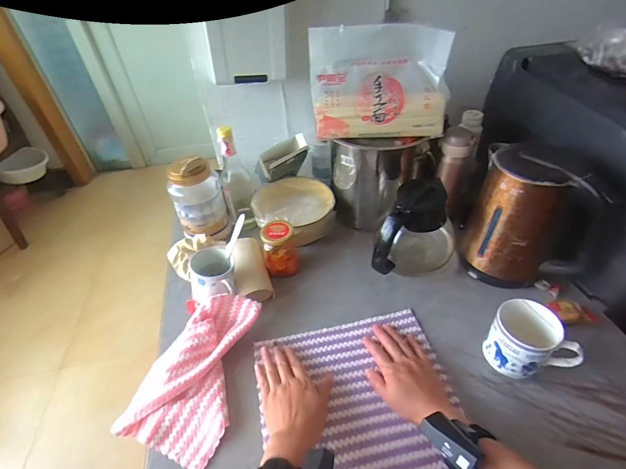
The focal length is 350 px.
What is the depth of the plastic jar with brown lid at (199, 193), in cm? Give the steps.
Opposite edges: (188, 157), (216, 240)
True size ≈ 18.7 cm
Size in pixels = √((216 − 188)² + (240 − 157)²) = 88 px
Depth = focal length × true size ÷ size in pixels = 350 × 18.7 ÷ 88 = 74.4 cm
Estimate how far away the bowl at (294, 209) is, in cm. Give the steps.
Opposite edges: (251, 204), (335, 204)
True size ≈ 18.6 cm
Size in pixels = 335 − 251 = 84 px
Depth = focal length × true size ÷ size in pixels = 350 × 18.6 ÷ 84 = 77.5 cm
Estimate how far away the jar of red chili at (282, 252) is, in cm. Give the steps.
Opposite edges: (274, 220), (283, 277)
True size ≈ 11.4 cm
Size in pixels = √((283 − 274)² + (277 − 220)²) = 58 px
Depth = focal length × true size ÷ size in pixels = 350 × 11.4 ÷ 58 = 68.8 cm
